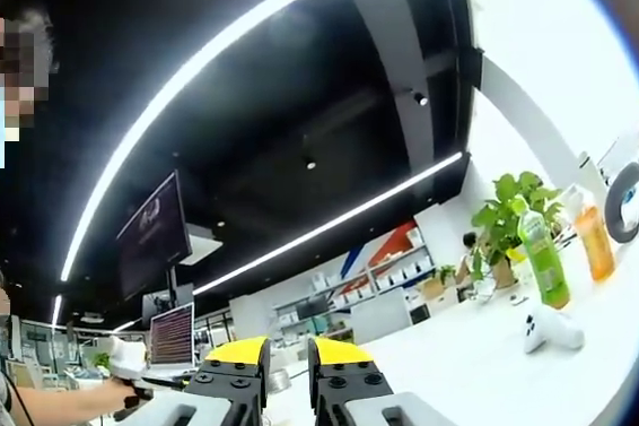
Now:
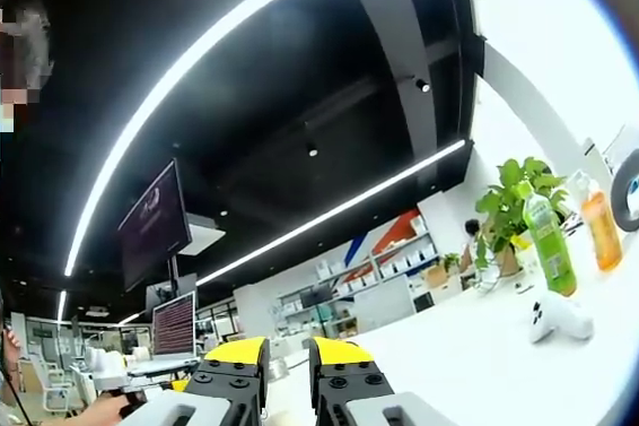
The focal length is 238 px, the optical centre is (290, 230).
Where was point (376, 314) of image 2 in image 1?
[372, 326]
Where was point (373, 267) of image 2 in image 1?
[369, 279]
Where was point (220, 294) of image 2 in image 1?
[216, 304]
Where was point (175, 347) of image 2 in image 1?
[173, 357]
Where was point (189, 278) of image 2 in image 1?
[186, 288]
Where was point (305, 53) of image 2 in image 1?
[305, 66]
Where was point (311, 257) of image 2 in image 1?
[307, 268]
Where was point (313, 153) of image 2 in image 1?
[311, 165]
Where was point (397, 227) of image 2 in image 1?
[394, 239]
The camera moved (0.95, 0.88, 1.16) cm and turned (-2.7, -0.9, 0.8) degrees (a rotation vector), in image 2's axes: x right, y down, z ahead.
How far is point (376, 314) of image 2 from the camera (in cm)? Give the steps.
Same point in image 1: (372, 326)
Lens distortion: too large to triangulate
Depth by eye ≈ 152.3 cm
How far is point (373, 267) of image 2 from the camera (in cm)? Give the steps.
Same point in image 1: (369, 279)
Lens distortion: small
Without the rotation = (369, 279) rotated by (2.7, 0.9, -0.8) degrees = (373, 267)
Parallax in x = 373 - 373 = 0 px, too small to triangulate
Depth by eye ≈ 505.5 cm
